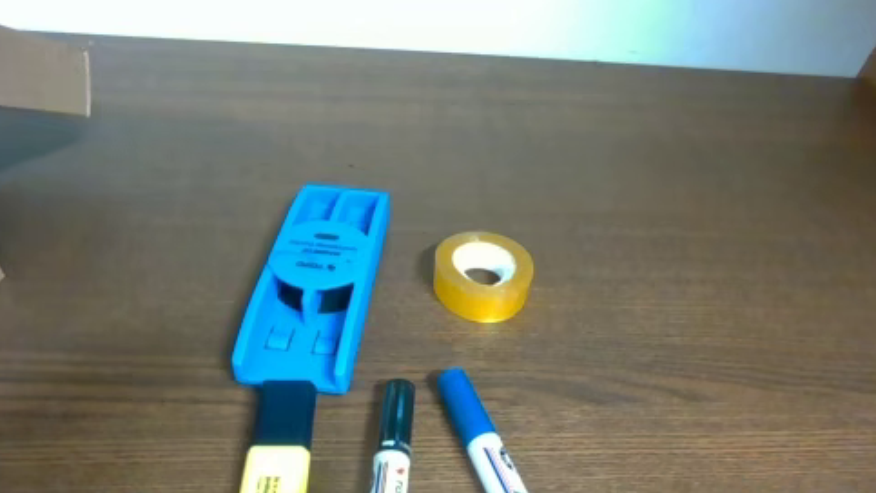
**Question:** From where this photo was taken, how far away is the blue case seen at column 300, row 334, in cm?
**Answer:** 28.8

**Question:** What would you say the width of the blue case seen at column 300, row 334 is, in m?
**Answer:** 0.056

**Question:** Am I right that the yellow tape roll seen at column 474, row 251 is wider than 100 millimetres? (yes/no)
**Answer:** No

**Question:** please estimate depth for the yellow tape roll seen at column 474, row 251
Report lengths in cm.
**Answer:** 33.6

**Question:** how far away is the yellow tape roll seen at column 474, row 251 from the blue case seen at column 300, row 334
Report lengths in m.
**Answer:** 0.110

